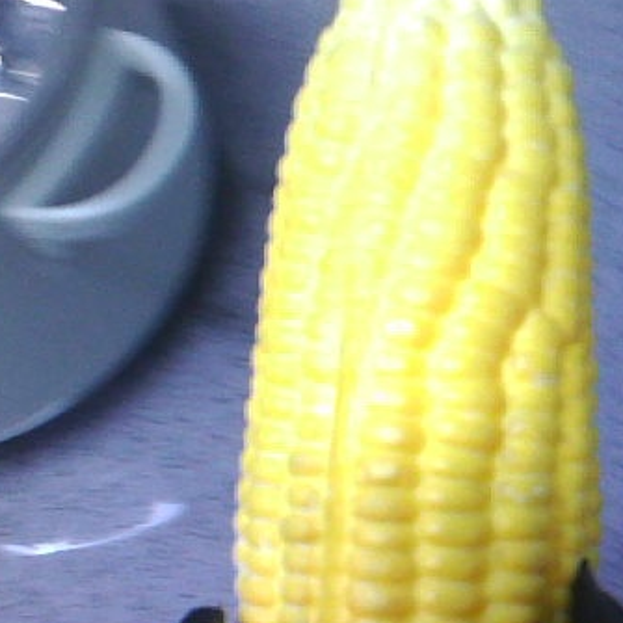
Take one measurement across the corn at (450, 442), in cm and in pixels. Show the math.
Physical size ≈ 4.2 cm
Endpoints: (246, 442), (594, 442)
Size in pixels = 594 − 246 = 348 px
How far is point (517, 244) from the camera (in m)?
0.10
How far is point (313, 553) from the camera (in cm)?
9.9
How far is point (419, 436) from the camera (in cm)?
9.9
